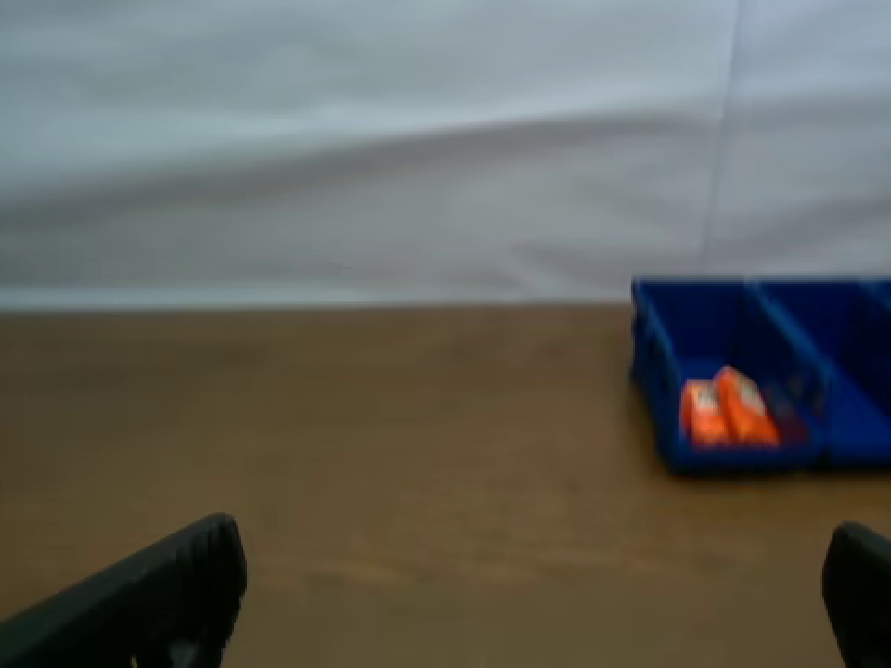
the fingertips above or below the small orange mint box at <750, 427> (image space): below
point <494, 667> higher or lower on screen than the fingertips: lower
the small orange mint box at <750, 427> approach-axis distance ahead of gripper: 28 cm
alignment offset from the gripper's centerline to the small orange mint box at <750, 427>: right by 14 cm / down by 17 cm
